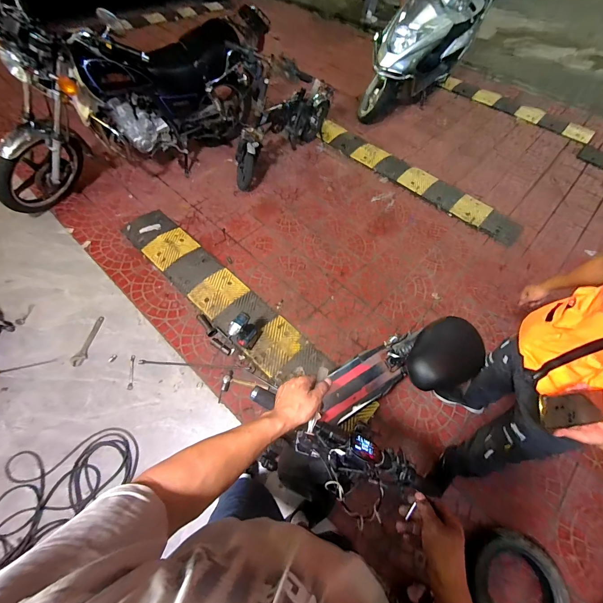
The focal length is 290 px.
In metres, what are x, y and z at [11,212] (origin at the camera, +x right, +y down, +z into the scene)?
(-1.971, -0.602, 2.059)

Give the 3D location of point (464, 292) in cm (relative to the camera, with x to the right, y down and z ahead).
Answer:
(105.6, -5.8, 188.0)

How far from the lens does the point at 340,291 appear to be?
186.7cm

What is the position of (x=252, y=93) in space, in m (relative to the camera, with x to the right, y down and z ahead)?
(-0.351, -1.517, 2.194)

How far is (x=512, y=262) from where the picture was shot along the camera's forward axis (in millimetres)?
2021

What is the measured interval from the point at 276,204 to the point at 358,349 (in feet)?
4.091

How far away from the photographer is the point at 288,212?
2.184 m

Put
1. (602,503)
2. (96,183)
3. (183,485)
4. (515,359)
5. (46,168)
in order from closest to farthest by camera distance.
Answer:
(183,485) → (515,359) → (602,503) → (46,168) → (96,183)

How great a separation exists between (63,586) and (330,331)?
1.542 metres

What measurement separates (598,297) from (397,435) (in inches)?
40.96

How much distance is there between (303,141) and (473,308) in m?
1.915

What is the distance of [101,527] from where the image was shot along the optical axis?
11.27 inches

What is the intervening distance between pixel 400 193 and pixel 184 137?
168.0 centimetres

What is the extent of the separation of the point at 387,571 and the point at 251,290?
4.836 feet

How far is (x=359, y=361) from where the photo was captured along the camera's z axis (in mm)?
1396

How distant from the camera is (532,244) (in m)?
2.099

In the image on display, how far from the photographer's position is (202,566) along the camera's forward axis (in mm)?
275

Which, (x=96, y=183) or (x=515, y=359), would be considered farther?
(x=96, y=183)

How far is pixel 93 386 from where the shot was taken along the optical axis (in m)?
1.534

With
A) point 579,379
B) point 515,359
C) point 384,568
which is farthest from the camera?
point 384,568

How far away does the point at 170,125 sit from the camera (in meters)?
2.104

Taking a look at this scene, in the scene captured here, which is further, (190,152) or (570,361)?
(190,152)
